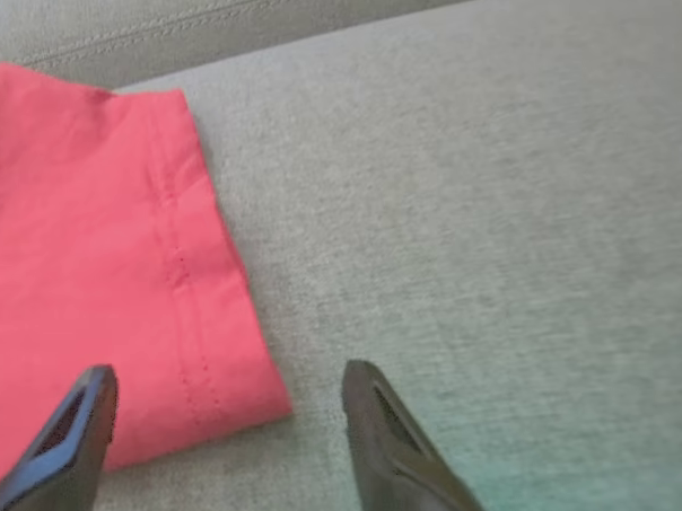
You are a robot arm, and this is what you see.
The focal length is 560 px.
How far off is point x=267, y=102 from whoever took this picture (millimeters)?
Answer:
213 mm or so.
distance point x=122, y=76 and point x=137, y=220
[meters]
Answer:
Roughly 0.257 m.
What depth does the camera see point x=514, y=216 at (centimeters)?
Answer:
Roughly 15.3 cm.
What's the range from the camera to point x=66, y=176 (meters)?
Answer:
I'd say 0.176 m.
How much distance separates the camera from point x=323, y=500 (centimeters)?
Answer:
About 10.1 cm.
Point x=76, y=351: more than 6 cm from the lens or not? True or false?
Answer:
True
